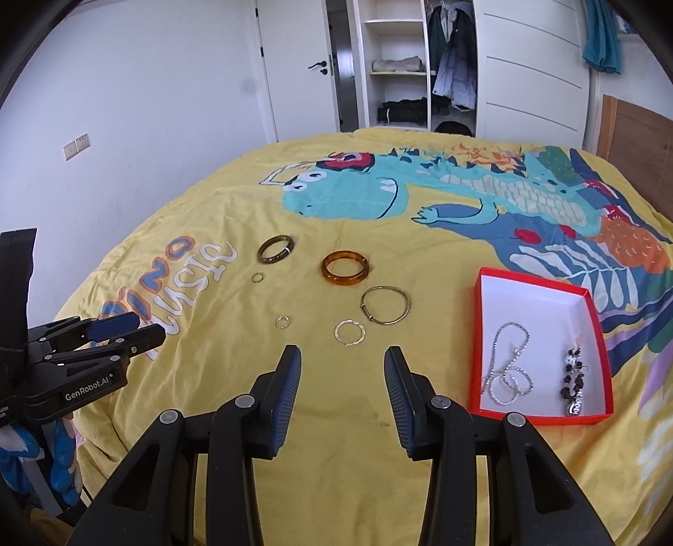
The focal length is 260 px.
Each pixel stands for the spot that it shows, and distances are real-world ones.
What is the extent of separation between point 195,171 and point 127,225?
0.663 meters

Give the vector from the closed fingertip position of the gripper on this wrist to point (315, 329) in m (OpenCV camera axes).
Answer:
(-0.037, 0.020, 0.211)

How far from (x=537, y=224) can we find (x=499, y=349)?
36.1cm

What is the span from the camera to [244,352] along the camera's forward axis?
317 mm

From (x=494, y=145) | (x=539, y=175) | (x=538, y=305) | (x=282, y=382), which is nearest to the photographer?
(x=282, y=382)

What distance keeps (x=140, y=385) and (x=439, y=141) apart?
123.1cm

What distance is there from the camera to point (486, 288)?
1.125 ft

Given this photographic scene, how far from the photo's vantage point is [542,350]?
262mm

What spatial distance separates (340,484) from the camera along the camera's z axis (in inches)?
7.68

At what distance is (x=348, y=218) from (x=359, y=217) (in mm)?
32

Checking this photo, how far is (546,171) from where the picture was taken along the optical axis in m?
0.673

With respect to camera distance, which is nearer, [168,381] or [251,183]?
[168,381]

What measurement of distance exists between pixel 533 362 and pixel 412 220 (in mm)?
342

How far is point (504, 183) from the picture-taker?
0.593 metres

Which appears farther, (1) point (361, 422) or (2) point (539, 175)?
(2) point (539, 175)

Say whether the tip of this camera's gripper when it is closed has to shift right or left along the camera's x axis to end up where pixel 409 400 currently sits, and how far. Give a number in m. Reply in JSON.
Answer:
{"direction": "right", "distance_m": 0.020}

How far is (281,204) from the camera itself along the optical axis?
1.963 ft

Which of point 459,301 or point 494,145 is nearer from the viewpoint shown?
point 459,301

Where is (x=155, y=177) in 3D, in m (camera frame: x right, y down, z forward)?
(-1.197, -0.705, 1.239)

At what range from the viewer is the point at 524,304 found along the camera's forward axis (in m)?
0.315

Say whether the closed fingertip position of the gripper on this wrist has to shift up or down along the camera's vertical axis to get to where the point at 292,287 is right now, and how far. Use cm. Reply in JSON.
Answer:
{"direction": "up", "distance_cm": 3.6}

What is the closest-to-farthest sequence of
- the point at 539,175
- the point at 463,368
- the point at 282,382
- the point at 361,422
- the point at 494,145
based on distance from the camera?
the point at 282,382 < the point at 361,422 < the point at 463,368 < the point at 539,175 < the point at 494,145

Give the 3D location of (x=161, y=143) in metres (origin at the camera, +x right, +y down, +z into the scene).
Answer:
(-1.176, -0.934, 1.191)

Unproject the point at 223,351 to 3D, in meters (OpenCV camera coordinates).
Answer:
(-0.161, 0.088, 0.318)

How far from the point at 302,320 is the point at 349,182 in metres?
0.447

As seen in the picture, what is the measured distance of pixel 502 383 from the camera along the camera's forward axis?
24.7cm

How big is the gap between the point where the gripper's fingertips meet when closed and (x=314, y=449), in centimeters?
16.1
